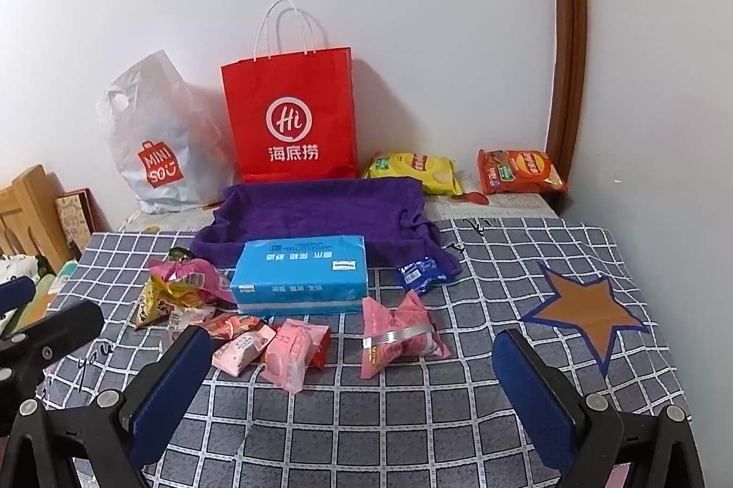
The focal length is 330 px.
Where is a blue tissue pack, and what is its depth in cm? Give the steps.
Position in the image: (297, 275)
Edges: (232, 280), (367, 272)
Span in the image = √((367 - 232)² + (280 - 272)²) = 135 px
True span ≈ 15.3 cm
Distance = focal length · true span / span in the image = 330 · 15.3 / 135 = 37.4 cm
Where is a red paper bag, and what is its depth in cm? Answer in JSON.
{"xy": [291, 108], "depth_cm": 54.7}
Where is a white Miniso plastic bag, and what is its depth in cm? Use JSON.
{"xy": [165, 144], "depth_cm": 53.1}
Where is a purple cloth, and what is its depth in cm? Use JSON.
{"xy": [383, 209], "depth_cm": 56.7}
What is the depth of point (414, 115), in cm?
65.8
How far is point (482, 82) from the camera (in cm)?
61.1
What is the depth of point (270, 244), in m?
0.405
